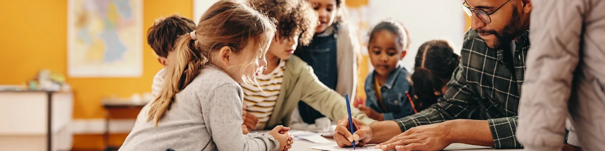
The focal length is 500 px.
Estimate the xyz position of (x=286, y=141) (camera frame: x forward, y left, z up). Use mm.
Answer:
(1261, 40, -165)

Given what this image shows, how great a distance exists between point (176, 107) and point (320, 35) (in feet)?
3.89

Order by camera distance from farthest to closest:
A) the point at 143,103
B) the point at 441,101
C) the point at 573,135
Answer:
the point at 143,103, the point at 441,101, the point at 573,135

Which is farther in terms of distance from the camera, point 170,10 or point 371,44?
point 170,10

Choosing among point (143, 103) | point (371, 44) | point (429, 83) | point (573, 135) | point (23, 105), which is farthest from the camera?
point (143, 103)

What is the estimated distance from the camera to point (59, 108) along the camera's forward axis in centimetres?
514

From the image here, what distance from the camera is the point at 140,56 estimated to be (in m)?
5.88

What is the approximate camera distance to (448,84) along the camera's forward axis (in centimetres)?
169

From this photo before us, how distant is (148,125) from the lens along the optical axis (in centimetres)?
114

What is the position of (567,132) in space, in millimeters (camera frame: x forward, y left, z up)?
(1157, -610, -132)

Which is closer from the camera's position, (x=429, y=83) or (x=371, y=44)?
(x=429, y=83)

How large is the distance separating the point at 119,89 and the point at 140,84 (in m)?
0.25

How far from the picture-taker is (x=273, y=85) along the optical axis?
5.98 feet

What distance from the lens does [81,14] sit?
19.0 feet

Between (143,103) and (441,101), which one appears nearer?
(441,101)

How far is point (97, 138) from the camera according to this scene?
5.93 m

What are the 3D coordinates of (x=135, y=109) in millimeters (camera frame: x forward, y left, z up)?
(5930, 1967, -408)

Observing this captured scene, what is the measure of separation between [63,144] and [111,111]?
61 cm

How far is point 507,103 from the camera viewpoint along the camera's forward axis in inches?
59.2

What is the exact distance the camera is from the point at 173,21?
5.98 ft

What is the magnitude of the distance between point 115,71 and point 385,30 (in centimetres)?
437

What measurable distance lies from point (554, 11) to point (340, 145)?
716 mm

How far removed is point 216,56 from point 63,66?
17.4 feet
